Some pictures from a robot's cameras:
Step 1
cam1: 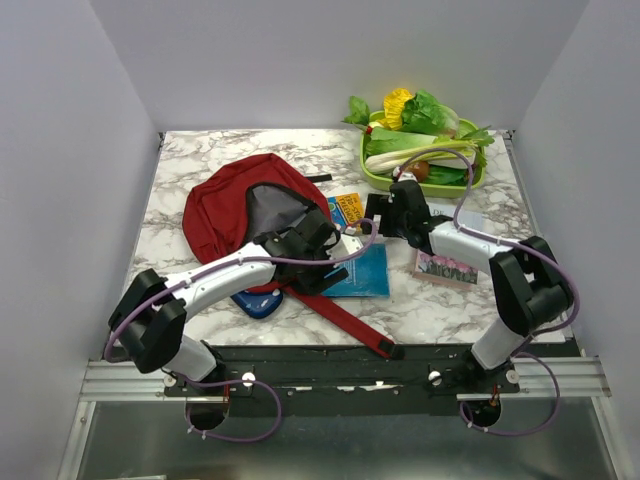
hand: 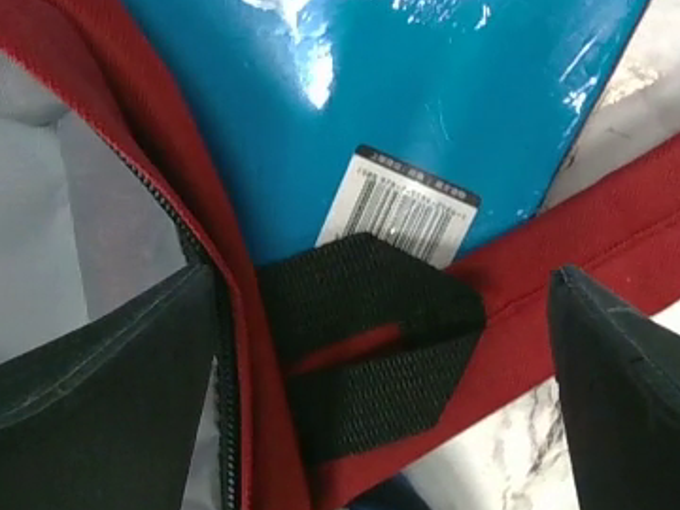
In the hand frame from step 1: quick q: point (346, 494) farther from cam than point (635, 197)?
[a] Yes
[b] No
[a] Yes
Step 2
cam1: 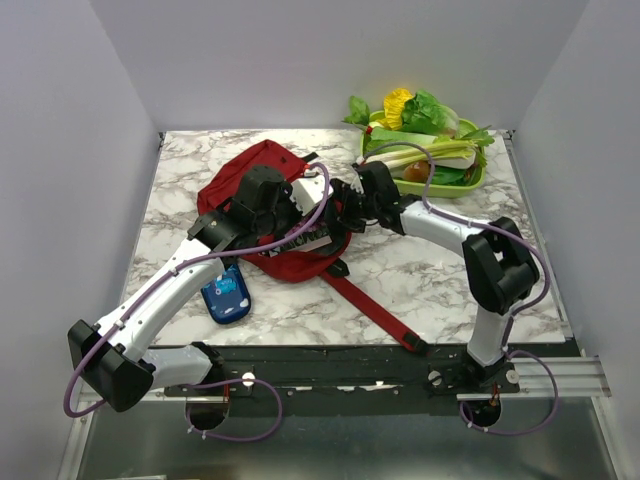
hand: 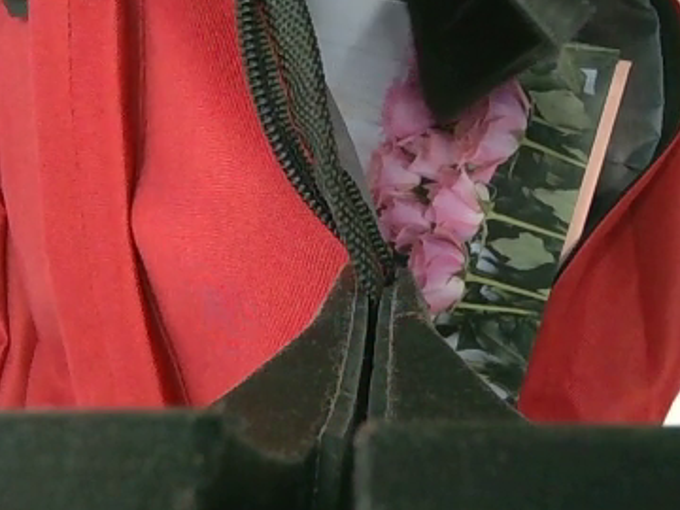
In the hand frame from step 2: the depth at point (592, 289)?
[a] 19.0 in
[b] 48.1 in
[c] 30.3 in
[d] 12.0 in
[d] 12.0 in
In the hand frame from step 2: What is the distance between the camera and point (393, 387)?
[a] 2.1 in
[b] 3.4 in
[b] 3.4 in
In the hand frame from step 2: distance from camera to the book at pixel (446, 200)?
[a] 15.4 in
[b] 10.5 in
[b] 10.5 in
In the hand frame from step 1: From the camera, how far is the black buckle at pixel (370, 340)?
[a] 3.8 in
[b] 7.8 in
[b] 7.8 in
